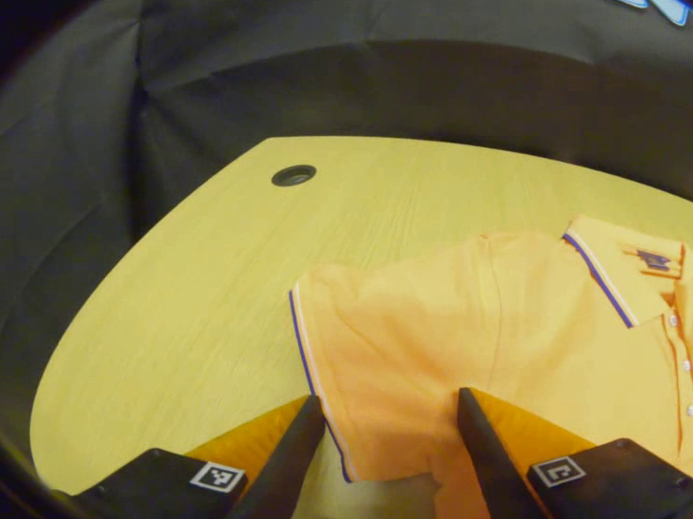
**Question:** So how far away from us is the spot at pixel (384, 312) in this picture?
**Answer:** 17.7 centimeters

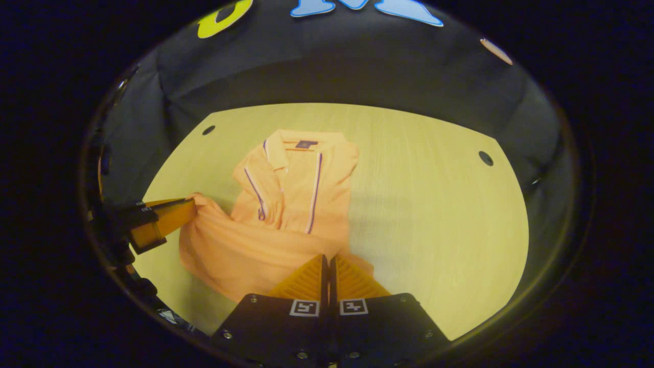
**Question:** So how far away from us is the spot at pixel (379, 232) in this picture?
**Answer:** 20.7 centimeters

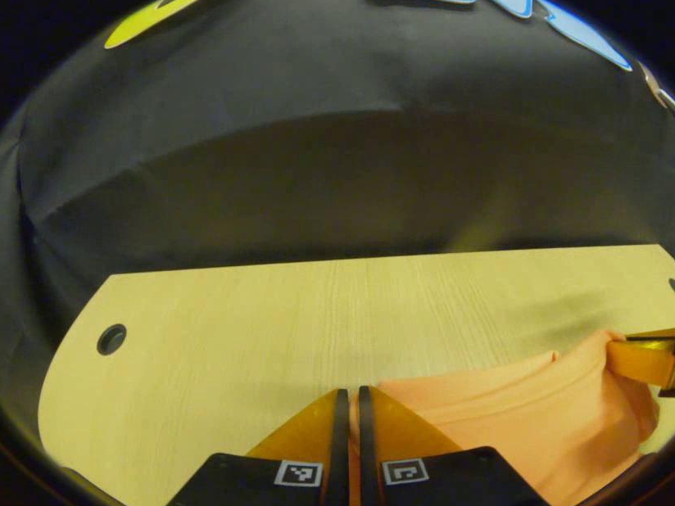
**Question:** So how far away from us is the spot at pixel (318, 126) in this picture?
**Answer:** 23.2 centimeters

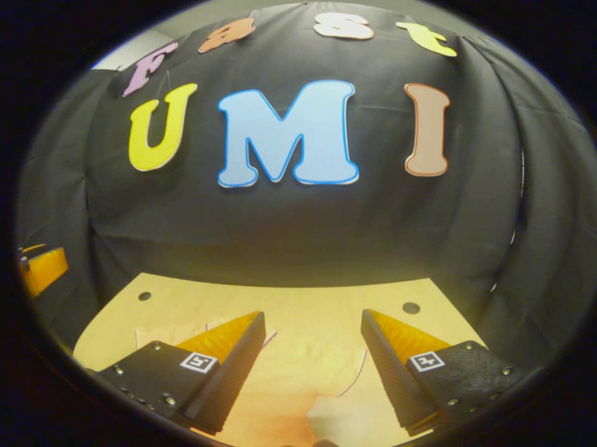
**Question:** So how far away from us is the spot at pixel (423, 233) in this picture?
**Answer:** 51.3 centimeters

